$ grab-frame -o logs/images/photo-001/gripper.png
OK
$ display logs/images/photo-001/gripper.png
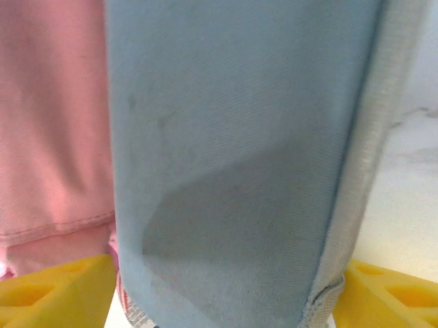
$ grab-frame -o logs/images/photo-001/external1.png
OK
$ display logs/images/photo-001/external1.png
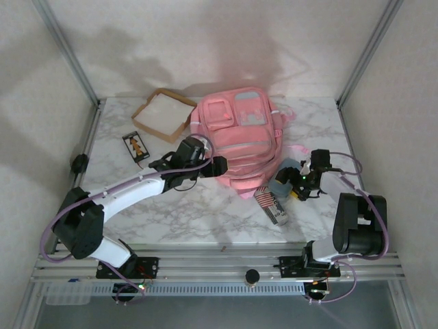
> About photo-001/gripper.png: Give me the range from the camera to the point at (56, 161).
10.0 centimeters.
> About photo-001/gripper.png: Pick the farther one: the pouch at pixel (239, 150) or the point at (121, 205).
The point at (121, 205).
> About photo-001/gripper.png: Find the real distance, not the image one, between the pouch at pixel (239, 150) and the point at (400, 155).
5.2 centimeters.
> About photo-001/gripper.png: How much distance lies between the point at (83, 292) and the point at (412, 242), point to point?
9.9 centimeters.
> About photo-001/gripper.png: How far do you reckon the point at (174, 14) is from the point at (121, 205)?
6.2 centimeters.
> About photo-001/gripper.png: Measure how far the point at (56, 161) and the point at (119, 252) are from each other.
4.2 centimeters.
